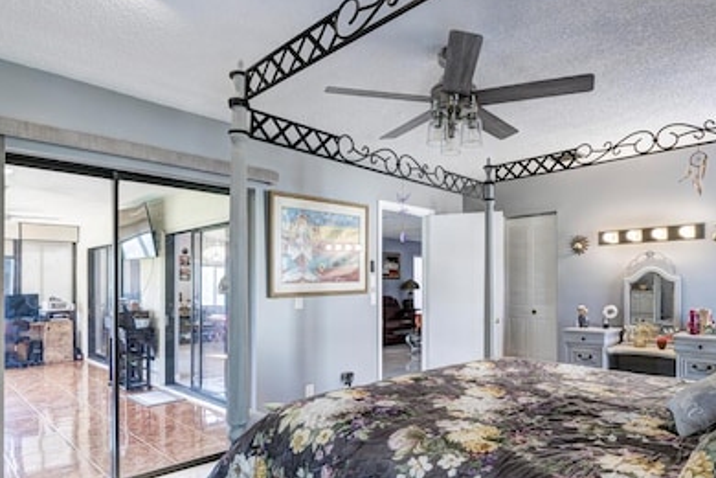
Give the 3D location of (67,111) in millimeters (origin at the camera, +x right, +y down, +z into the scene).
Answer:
(-1685, -723, 2970)

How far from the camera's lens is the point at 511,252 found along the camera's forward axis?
17.3ft

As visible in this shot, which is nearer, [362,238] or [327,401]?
[327,401]

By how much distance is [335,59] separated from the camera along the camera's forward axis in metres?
2.71

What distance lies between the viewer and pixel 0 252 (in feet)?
8.80

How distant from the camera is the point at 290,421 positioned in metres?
1.73

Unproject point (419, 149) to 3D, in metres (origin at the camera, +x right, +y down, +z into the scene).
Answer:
(0.58, -0.79, 4.43)

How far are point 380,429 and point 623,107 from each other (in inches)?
111

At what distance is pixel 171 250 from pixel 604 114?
11.2 ft

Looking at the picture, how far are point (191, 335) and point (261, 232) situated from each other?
113 cm

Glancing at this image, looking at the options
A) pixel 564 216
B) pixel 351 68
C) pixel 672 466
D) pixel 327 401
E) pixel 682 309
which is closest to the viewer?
pixel 672 466

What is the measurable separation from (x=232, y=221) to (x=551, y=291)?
3847 mm

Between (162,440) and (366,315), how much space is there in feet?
6.58

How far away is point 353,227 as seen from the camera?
4.44 meters

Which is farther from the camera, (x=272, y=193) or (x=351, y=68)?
(x=272, y=193)

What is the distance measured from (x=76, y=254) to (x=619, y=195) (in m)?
4.62

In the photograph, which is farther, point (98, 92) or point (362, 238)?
point (362, 238)

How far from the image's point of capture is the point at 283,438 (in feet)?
5.55

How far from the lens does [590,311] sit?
4.59 metres

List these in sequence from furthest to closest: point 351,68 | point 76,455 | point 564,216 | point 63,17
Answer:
point 564,216 → point 76,455 → point 351,68 → point 63,17

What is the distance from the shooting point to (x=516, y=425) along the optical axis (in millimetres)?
1557

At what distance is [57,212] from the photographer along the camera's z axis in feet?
11.0

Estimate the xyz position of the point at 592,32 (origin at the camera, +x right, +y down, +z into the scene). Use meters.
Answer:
(1.12, -0.97, 2.32)
